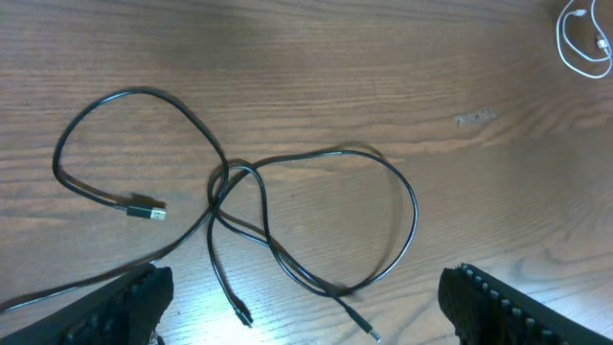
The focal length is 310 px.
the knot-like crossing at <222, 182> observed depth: 32.8 centimetres.
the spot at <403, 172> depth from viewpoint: 40.9 centimetres.
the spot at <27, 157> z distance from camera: 27.1 centimetres.
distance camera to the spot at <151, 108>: 30.8 centimetres.
